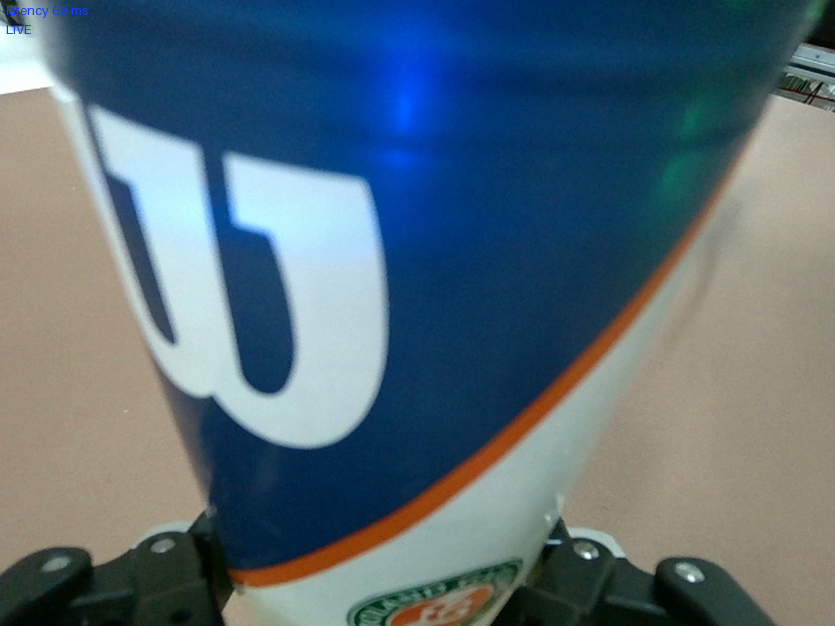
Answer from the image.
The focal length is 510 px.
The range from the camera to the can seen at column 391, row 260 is 0.056 meters.
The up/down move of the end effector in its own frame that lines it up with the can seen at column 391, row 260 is 0.078 meters up.
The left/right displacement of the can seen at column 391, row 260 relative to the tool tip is 0.007 meters right.
